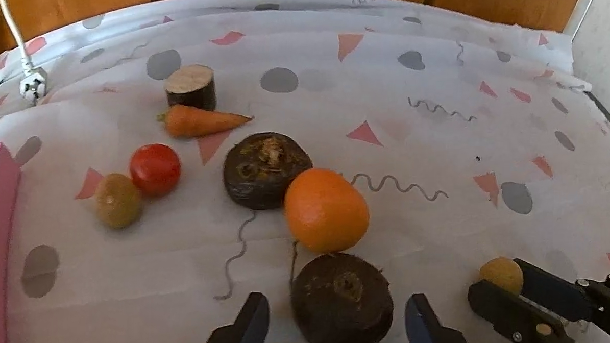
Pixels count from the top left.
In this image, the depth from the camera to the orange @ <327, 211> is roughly 13 cm.
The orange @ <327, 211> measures 4 cm across.
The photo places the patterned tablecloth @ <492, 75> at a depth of 32 cm.
